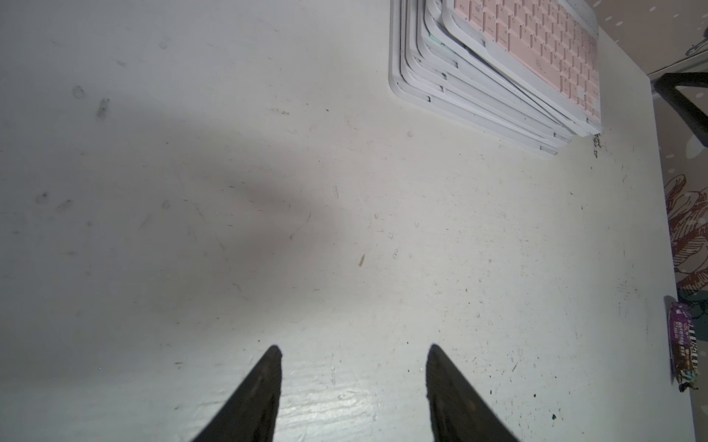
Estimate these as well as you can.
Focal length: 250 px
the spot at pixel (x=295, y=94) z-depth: 15.5 cm
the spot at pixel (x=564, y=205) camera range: 30.3 cm
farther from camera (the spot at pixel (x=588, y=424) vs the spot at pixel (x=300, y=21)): the spot at pixel (x=588, y=424)
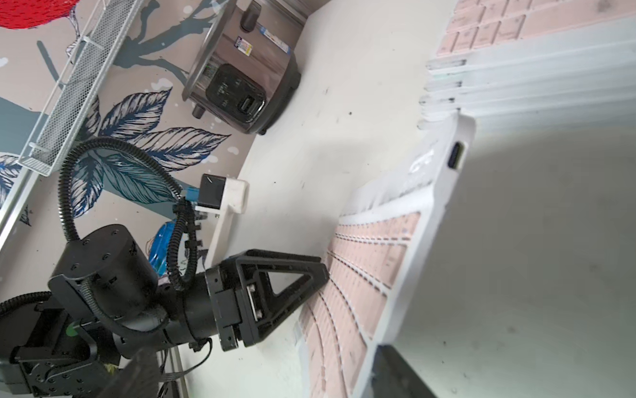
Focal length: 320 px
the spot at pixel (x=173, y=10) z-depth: 63.0 cm
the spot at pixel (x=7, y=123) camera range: 51.1 cm
